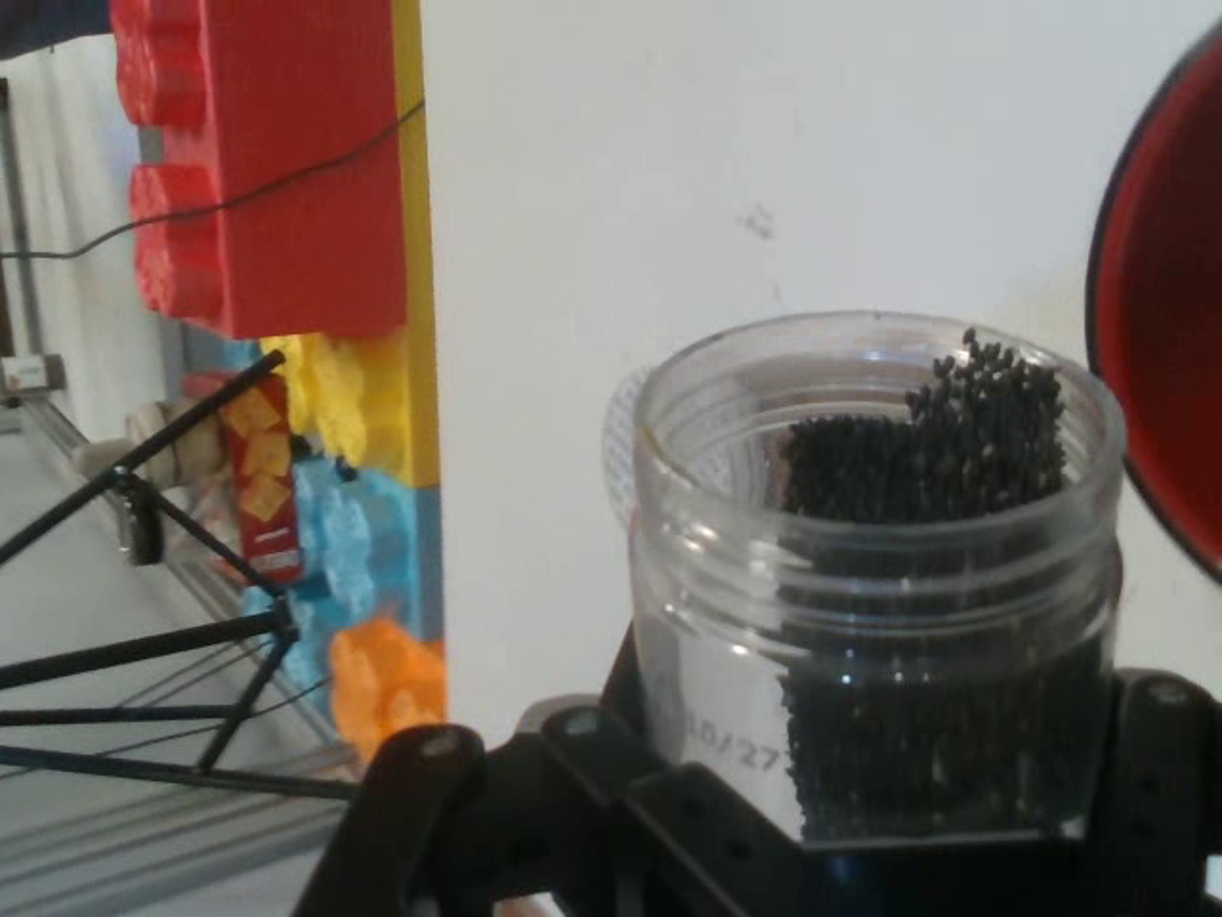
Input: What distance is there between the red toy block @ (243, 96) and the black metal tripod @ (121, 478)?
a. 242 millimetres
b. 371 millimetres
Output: b
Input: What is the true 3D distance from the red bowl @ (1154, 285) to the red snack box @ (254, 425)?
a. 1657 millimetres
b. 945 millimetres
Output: b
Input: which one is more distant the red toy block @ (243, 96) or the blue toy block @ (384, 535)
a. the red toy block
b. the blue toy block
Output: b
